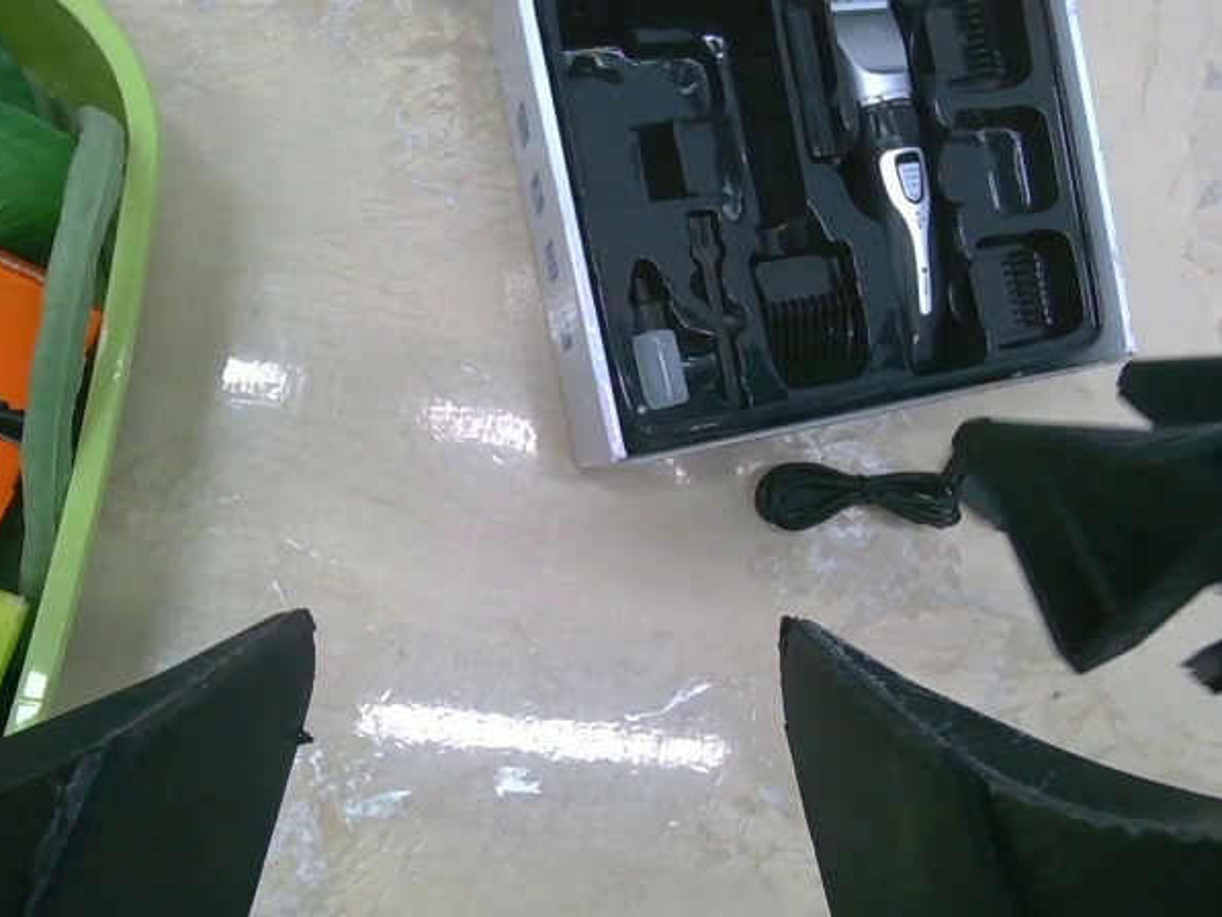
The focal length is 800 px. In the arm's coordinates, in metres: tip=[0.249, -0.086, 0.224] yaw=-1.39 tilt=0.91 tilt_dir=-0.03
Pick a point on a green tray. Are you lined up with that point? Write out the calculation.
Green tray: at (68, 41)
Spot straight below the gripper: (439, 570)
Gap right in the image ≈ -0.128 m
Gap up in the image ≈ 0.176 m
Image right, in the arm's axes = (cos(yaw), sin(yaw)) = (cos(-1.39), sin(-1.39)) = (0.180, -0.984)
Image up, in the arm's axes = (-sin(yaw), cos(yaw)) = (0.984, 0.180)
Move = gap right × image right + gap up × image up = -0.128 × (0.180, -0.984) + 0.176 × (0.984, 0.180) = (0.150, 0.158) m
New position = tip + move = (0.249, -0.086) + (0.150, 0.158) = (0.399, 0.072) m
Length of the move = √(0.150² + 0.158²) = 0.218 m
Lined up (within 0.02 m)? 0.218 ≥ 0.02, so no
